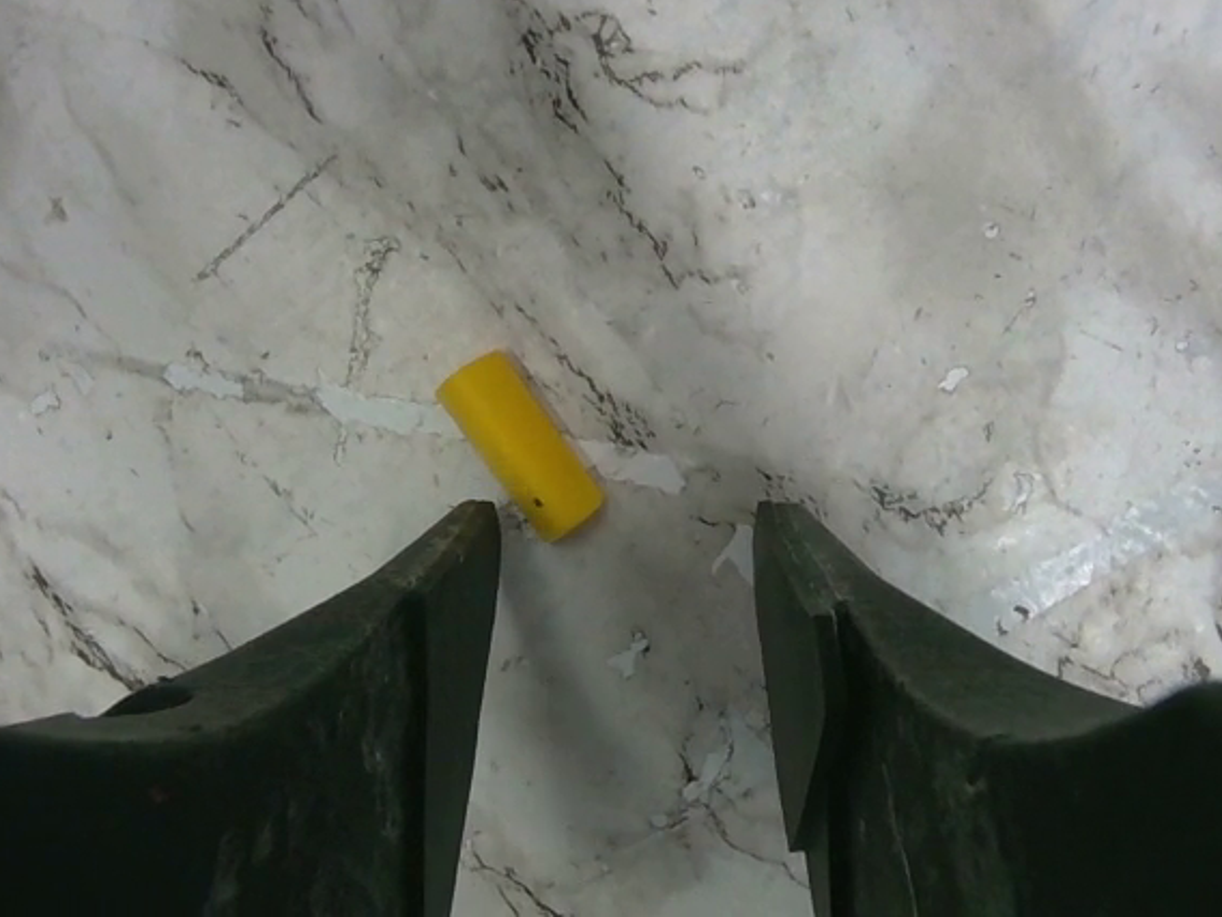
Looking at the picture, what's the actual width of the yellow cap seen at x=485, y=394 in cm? It measures about 1.2 cm.
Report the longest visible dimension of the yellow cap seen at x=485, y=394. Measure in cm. It's 3.1 cm long.
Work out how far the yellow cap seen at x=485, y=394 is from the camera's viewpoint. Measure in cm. It's 14.8 cm away.
